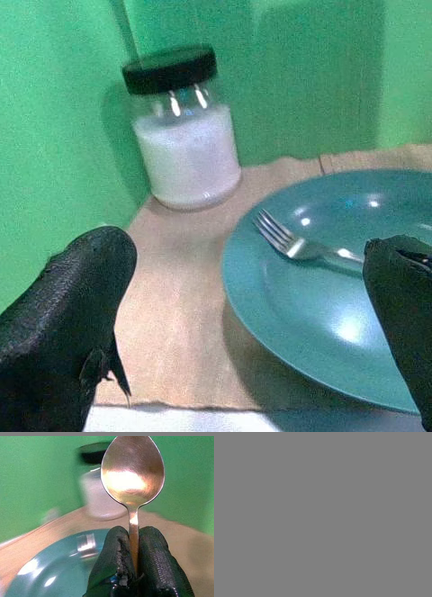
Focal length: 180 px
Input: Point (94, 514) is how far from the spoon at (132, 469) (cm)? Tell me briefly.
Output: Around 29.2 cm.
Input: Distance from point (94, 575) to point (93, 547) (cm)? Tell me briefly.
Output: Roughly 25.7 cm.
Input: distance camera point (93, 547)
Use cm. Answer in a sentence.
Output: Point (93, 547) sits about 32.0 cm away.
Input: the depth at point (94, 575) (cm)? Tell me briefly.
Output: Looks like 6.6 cm.
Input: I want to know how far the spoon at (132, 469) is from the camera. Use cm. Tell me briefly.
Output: Depth: 12.2 cm.
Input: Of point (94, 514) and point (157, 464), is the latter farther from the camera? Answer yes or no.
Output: no
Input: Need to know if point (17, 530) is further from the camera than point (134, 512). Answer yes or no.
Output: yes
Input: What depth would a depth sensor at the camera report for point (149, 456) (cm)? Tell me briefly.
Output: 12.1 cm or so.
